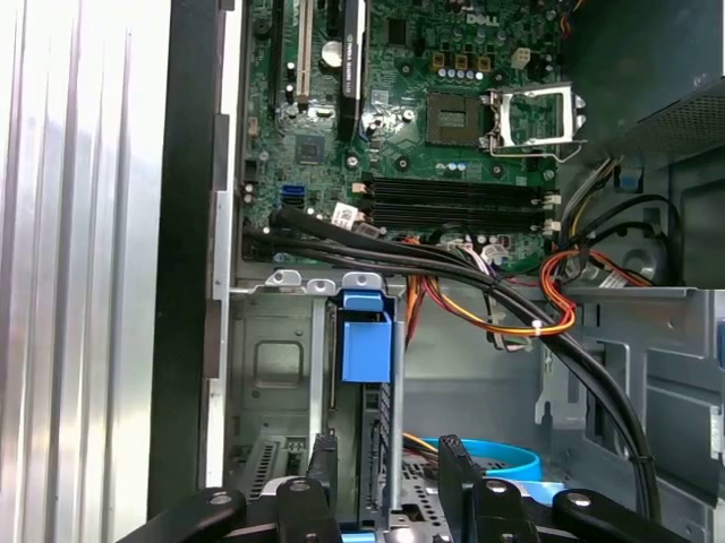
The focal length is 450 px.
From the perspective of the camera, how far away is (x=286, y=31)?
33.6 cm

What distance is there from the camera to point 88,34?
0.339m

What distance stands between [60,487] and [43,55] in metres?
0.322

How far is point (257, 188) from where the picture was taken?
0.331m

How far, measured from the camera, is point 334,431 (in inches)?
7.86

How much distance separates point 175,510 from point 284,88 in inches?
12.12

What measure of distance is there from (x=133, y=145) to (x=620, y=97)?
35.1 cm

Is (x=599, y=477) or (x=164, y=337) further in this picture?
(x=599, y=477)

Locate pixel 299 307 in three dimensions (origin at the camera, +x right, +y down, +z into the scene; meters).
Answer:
(-0.049, 0.024, 0.348)

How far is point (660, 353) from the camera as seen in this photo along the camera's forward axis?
243 millimetres

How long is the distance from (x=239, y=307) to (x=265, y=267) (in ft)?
0.125

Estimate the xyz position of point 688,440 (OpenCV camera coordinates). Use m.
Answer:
(0.165, 0.083, 0.225)

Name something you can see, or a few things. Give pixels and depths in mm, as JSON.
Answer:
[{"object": "metal drive cage", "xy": [278, 373], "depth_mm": 344}, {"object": "disk", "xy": [374, 424], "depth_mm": 201}]

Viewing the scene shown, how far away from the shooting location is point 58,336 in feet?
1.080

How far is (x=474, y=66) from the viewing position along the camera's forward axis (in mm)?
353

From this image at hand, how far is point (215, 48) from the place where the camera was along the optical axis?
0.585 feet

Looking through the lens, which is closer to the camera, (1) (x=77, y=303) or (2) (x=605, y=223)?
(1) (x=77, y=303)

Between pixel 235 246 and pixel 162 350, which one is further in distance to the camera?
pixel 235 246
